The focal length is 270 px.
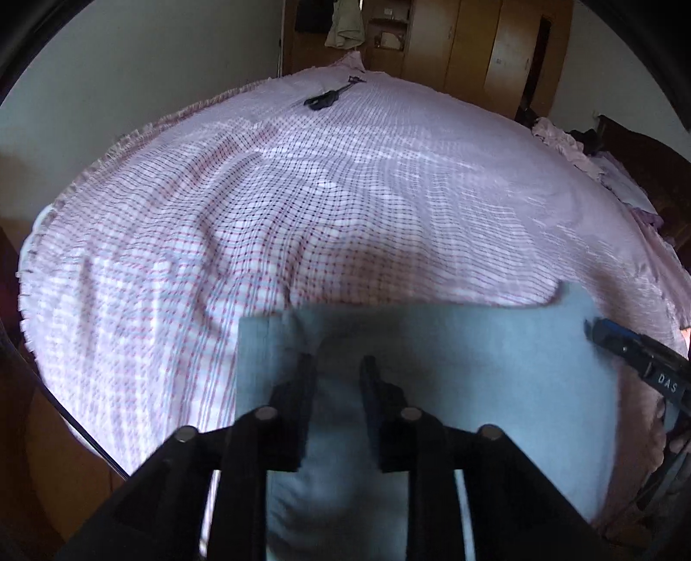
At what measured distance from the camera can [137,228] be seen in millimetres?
167

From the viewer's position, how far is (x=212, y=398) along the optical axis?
0.121 meters

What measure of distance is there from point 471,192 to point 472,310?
18.7 cm

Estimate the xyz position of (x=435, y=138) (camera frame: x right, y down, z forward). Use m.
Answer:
(0.156, -0.245, 0.393)

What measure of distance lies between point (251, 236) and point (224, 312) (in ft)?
0.196

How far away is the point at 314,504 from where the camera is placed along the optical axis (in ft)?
0.323

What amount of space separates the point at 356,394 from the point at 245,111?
44.6 cm

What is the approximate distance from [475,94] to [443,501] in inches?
110.47

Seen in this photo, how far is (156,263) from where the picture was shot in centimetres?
14.5

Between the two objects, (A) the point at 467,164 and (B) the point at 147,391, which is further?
(A) the point at 467,164

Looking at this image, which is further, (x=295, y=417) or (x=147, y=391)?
(x=147, y=391)

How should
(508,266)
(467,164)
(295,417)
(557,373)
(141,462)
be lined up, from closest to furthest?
(295,417), (141,462), (557,373), (508,266), (467,164)

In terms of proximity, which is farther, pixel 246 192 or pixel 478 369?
pixel 246 192

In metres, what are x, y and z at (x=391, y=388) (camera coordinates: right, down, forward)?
(0.018, 0.041, 0.095)

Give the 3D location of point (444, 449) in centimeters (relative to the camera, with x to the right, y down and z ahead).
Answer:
(2.8, 4.7, 6.0)

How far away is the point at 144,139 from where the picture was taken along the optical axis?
0.917 feet

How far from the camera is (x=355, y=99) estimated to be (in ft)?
1.645

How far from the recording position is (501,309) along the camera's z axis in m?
0.165

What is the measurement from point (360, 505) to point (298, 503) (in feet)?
0.105

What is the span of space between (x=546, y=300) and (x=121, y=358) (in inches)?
13.00

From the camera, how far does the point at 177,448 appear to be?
0.182 feet

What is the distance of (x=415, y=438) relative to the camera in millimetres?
67

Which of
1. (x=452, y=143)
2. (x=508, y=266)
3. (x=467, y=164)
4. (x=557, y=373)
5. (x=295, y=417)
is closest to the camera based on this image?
(x=295, y=417)
